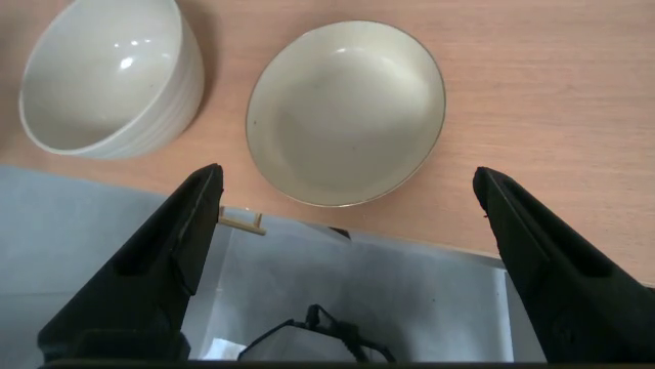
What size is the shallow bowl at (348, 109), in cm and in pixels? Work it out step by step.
Actual size ~ 14.5 cm
Opposite edges: (279, 189), (412, 37)
Apparent size = sqrt((412 - 279)**2 + (189 - 37)**2) = 202 px
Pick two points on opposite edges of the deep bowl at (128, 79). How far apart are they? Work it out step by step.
Actual size ~ 13.7 cm
Opposite edges: (23, 79), (204, 79)
Apparent size = 204 - 23 = 181 px
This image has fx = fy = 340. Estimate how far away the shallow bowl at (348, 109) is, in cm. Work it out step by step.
Depth = focal length * actual size / apparent size = 340 * 14.5 / 202 = 24.4 cm
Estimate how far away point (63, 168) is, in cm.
31.9
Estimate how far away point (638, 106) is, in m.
0.220
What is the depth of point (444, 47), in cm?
26.6
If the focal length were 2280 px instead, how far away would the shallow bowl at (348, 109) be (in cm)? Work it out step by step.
Depth = focal length * actual size / apparent size = 2280 * 14.5 / 202 = 163.7 cm
